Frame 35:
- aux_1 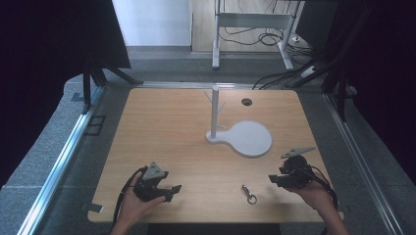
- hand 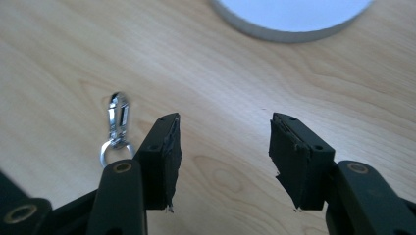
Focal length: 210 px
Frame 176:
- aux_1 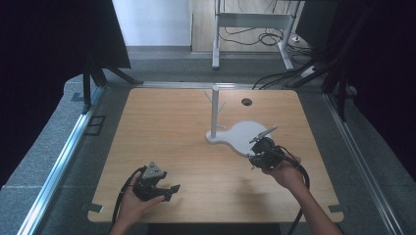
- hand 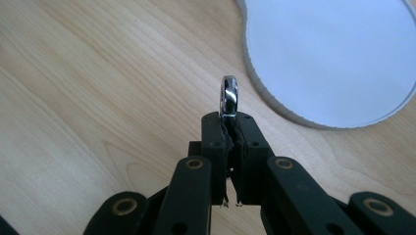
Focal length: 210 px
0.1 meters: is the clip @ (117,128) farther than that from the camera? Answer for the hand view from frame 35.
yes
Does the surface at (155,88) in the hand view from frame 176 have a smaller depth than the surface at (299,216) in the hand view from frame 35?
no
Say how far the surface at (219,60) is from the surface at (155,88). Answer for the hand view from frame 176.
~0.066 meters
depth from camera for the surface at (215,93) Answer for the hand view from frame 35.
~0.187 meters
